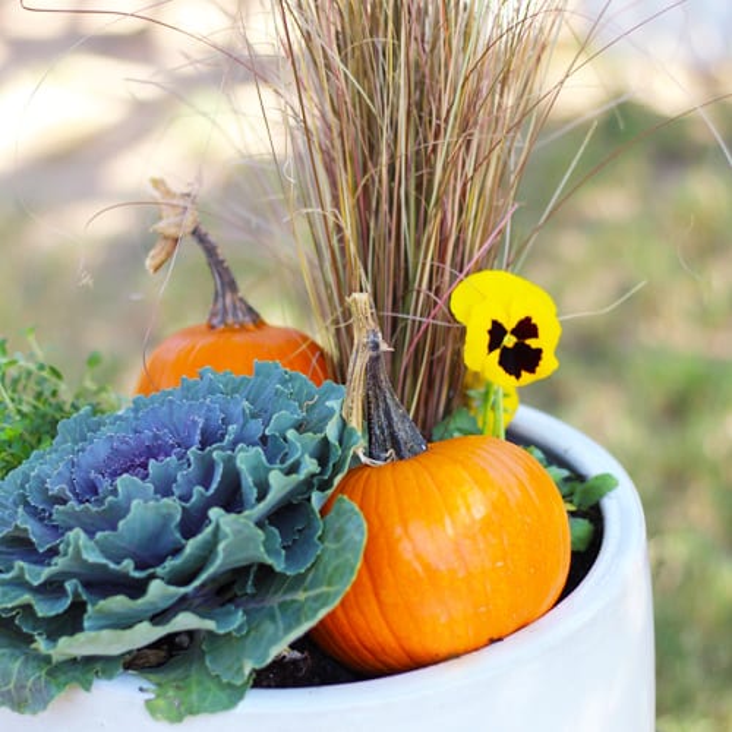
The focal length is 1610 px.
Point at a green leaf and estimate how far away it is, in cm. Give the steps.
Location: (293, 599)
Edges: (221, 677), (363, 521)
Size in pixels = √((363 − 221)² + (677 − 521)²) = 211 px
Physical size ≈ 9.8 cm
Depth = focal length × physical size ÷ size in pixels = 1610 × 9.8 ÷ 211 = 74.8 cm
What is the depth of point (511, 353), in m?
0.87
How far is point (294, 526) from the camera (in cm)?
78.2
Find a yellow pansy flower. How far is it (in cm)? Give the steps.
Location: (507, 327)
Edges: (475, 274), (536, 379)
Size in pixels = √((536 − 475)² + (379 − 274)²) = 121 px
Physical size ≈ 6.6 cm
Depth = focal length × physical size ÷ size in pixels = 1610 × 6.6 ÷ 121 = 87.8 cm
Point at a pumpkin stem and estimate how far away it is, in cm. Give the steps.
Location: (376, 393)
Edges: (352, 294), (391, 460)
Size in pixels = √((391 − 352)² + (460 − 294)²) = 171 px
Physical size ≈ 8.7 cm
Depth = focal length × physical size ÷ size in pixels = 1610 × 8.7 ÷ 171 = 81.9 cm
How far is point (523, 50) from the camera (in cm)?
88.0
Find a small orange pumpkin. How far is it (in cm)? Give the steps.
Location: (444, 542)
Edges: (420, 665), (461, 439)
Size in pixels = √((461 − 420)² + (665 − 439)²) = 230 px
Physical size ≈ 11.3 cm
Depth = focal length × physical size ÷ size in pixels = 1610 × 11.3 ÷ 230 = 79.1 cm
